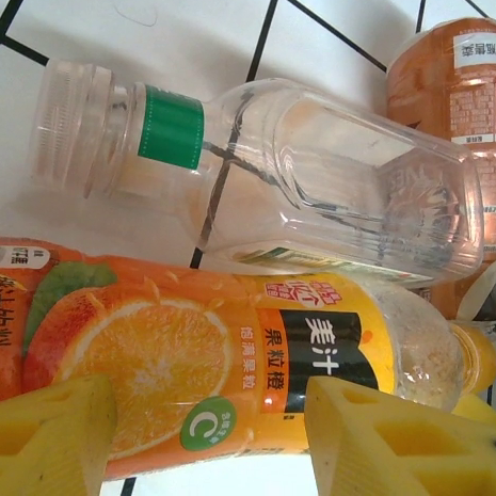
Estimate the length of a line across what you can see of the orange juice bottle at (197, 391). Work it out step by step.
Real span ≈ 4.9 cm
Edges: (189, 462), (211, 273)
Span in pixels = √((211 - 189)² + (462 - 273)²) = 190 px
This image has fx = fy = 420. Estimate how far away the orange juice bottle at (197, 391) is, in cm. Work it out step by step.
Distance from the camera = focal length · real span / span in pixels = 420 · 4.9 / 190 = 10.8 cm
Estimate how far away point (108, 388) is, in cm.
9.1
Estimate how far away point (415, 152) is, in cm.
15.5
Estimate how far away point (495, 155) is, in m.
0.181
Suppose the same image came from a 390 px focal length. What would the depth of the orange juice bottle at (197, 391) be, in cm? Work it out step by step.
Distance from the camera = focal length · real span / span in pixels = 390 · 4.9 / 190 = 10.1 cm
